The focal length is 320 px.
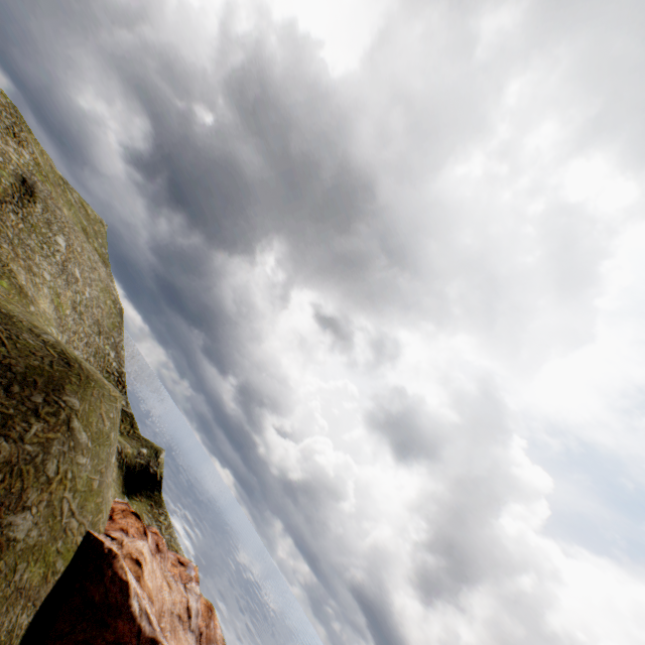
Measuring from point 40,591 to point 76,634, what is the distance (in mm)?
3429

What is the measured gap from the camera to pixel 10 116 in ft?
146

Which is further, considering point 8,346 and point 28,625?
point 8,346

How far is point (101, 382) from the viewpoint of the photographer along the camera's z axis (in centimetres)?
2483

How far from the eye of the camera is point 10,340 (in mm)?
20750

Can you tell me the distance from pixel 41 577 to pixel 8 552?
309cm

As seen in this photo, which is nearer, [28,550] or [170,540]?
[28,550]

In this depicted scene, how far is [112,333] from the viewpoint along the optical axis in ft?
173

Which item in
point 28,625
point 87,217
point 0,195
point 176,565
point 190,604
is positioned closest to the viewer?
point 28,625

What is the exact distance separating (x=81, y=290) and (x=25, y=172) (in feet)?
53.0

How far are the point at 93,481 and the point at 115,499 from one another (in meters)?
8.91

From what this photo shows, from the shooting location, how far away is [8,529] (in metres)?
15.9

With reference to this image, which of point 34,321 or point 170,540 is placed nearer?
point 34,321

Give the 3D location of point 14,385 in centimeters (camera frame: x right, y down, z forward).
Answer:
(-1796, 367, 1881)

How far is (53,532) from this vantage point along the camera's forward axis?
18266 millimetres

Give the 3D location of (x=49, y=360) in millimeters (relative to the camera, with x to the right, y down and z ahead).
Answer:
(-18386, 2549, 21750)

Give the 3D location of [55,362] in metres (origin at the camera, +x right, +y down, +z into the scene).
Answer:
(-18.17, 2.71, 21.98)

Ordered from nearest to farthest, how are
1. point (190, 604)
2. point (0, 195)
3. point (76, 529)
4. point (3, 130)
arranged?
point (76, 529)
point (190, 604)
point (0, 195)
point (3, 130)

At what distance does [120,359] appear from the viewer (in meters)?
51.8

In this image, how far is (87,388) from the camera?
22984 mm

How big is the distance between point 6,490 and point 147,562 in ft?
41.3

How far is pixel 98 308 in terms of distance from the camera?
49.5 m

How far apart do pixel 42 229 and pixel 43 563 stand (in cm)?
3812
